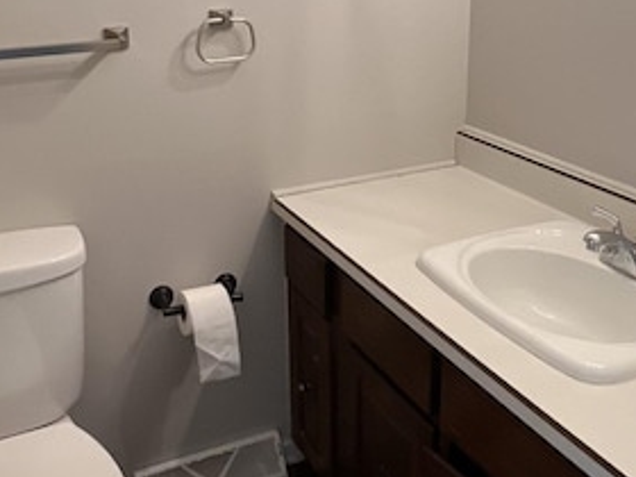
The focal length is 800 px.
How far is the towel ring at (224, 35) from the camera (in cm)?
191.4
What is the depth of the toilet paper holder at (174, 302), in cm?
197.8
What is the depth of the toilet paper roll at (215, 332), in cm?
192.7
